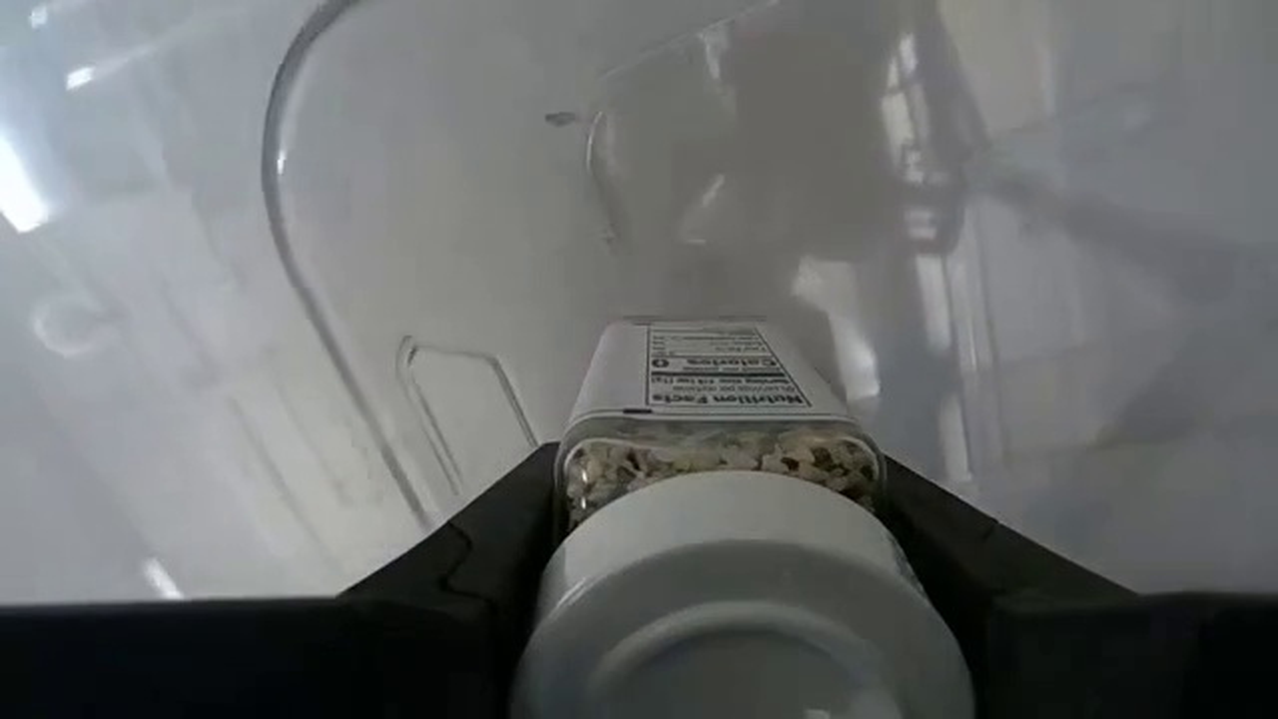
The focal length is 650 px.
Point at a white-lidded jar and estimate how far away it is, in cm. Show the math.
Position in the image: (703, 400)
Edge pixels: (571, 426), (845, 406)
Size in pixels = √((845 - 571)² + (426 - 406)²) = 275 px
Actual size ≈ 3.9 cm
Depth = focal length · actual size / size in pixels = 650 · 3.9 / 275 = 9.2 cm
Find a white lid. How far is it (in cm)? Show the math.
Position in the image: (733, 608)
Edge pixels: (542, 595), (921, 595)
Size in pixels = 921 - 542 = 379 px
Actual size ≈ 3.6 cm
Depth = focal length · actual size / size in pixels = 650 · 3.6 / 379 = 6.2 cm
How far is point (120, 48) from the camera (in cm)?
19.8
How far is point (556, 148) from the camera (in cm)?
18.8
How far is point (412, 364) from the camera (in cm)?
22.7
